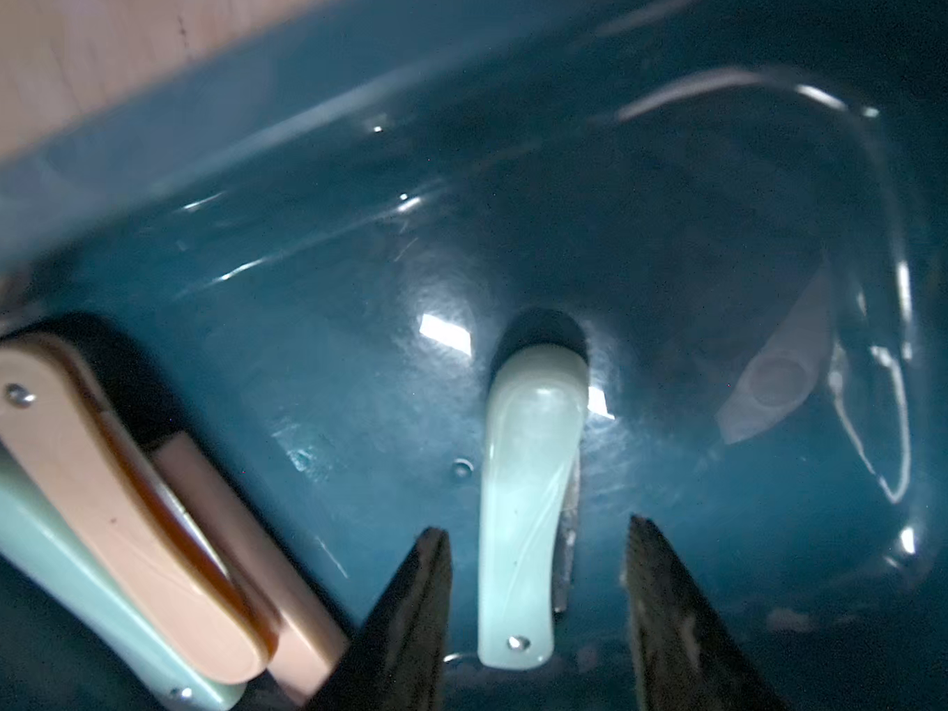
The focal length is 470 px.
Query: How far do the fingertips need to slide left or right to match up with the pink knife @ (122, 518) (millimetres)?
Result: 96 to the left
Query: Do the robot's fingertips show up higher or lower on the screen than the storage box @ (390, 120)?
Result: lower
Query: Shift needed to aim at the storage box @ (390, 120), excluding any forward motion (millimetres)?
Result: 30 to the left / 75 up
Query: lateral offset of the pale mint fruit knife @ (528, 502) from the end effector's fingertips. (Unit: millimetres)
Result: 4 to the left
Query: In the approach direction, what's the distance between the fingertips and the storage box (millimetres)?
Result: 33
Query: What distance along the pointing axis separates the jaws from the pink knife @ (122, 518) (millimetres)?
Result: 10
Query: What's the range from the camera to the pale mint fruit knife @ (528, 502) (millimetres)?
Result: 108
